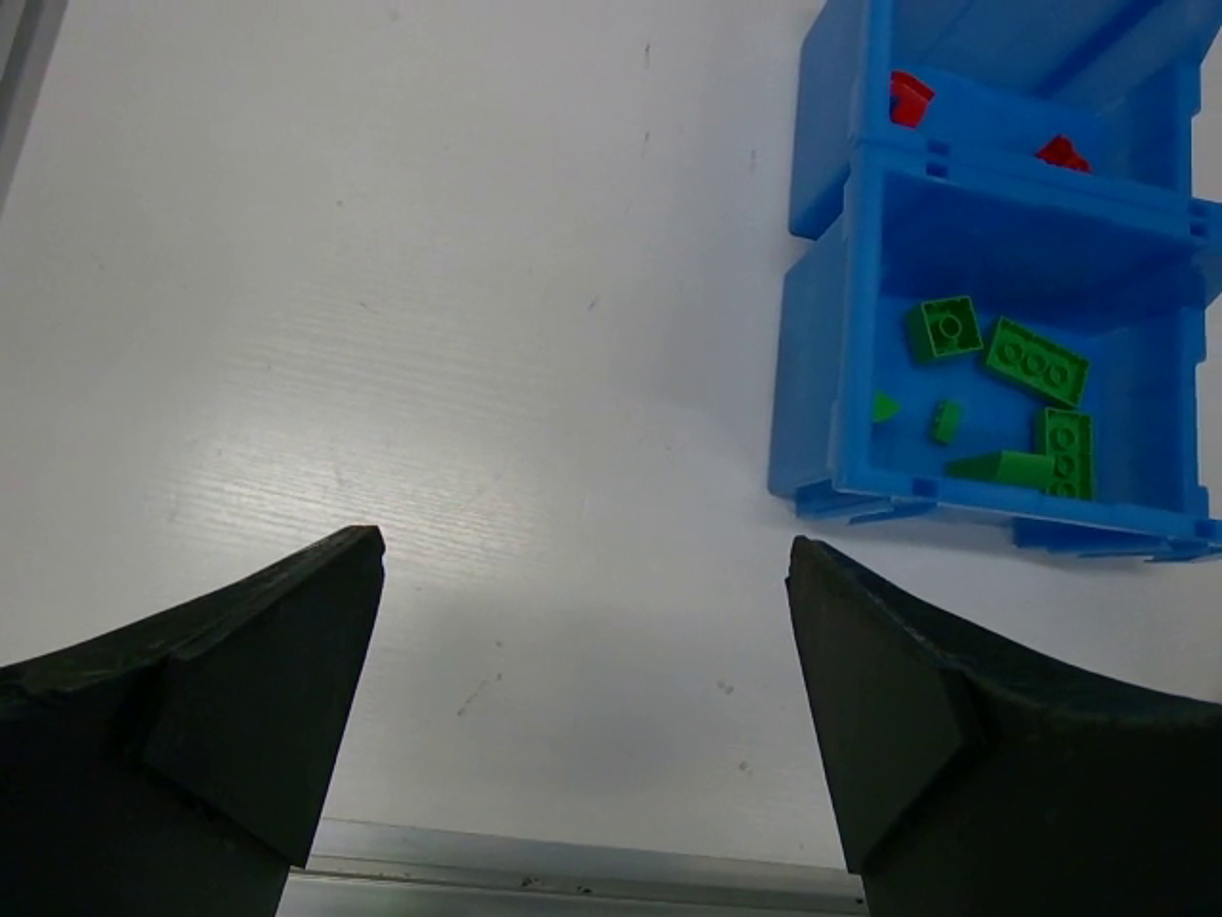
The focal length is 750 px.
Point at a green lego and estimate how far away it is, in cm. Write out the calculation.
Location: (1020, 354)
Edge pixels: (1027, 386), (1049, 341)
Span in pixels = √((1049 - 1027)² + (386 - 341)²) = 50 px
Actual span ≈ 3.1 cm
Distance from the camera = focal length · actual span / span in pixels = 750 · 3.1 / 50 = 46.5 cm
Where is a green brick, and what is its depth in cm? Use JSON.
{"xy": [1020, 469], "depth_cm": 38.0}
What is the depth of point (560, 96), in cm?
41.6
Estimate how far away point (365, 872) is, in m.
0.342
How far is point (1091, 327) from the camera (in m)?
0.443
